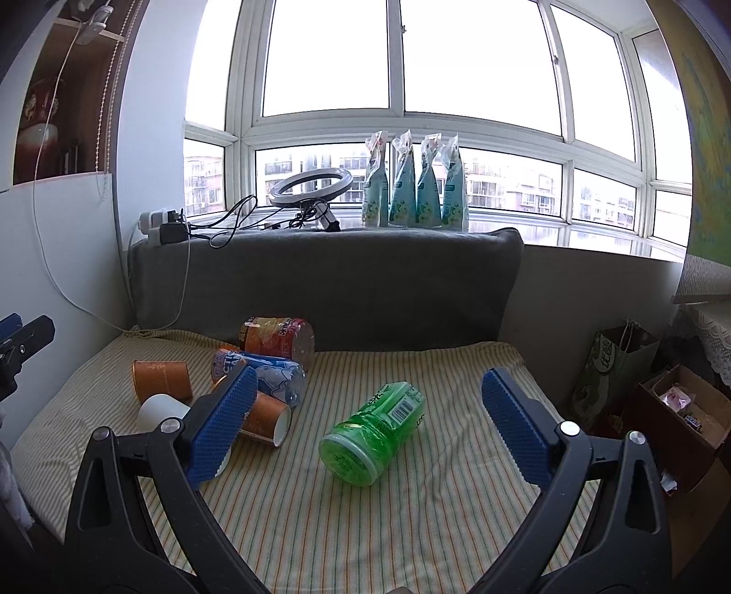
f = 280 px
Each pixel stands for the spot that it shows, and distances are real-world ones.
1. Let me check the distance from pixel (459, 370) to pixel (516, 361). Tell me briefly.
Approximately 104 mm.
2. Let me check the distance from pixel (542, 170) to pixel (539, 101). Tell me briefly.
Approximately 388 mm.
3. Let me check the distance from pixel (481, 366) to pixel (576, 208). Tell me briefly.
Approximately 1322 mm.
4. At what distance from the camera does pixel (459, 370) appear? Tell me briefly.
399 mm or so.
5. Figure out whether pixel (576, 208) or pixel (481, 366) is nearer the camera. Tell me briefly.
It looks like pixel (481, 366) is nearer.
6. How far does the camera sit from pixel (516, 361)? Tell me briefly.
Close to 406 mm.
